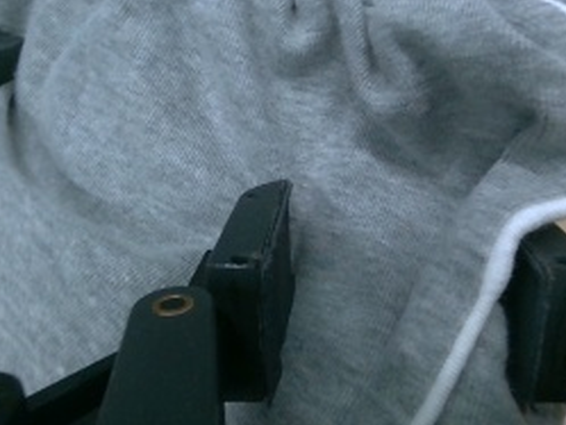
Checking: how far is the garment near (x=198, y=89) from pixel (x=294, y=92)?
Answer:
2.2 cm
Estimate the true distance between pixel (x=396, y=162) and pixel (x=403, y=282).
Answer:
2.3 cm
What's the depth of the garment near (x=198, y=89) in this frame?
Answer:
10.8 cm
Along the viewing direction, how far away is pixel (x=396, y=162)?
Answer:
9.4 cm
Tell me how far it is between pixel (x=496, y=305) and pixel (x=139, y=278).
Answer:
6.4 cm
